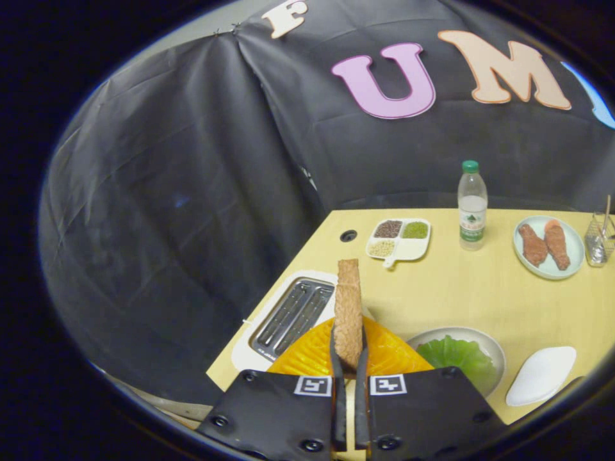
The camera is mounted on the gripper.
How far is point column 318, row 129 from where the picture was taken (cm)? 63.6
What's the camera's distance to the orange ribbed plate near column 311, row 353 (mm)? 89
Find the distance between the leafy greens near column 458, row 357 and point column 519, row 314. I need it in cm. 15.1
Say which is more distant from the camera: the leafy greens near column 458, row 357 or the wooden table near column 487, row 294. wooden table
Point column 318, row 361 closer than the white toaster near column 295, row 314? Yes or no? yes
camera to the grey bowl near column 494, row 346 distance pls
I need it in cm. 16.7
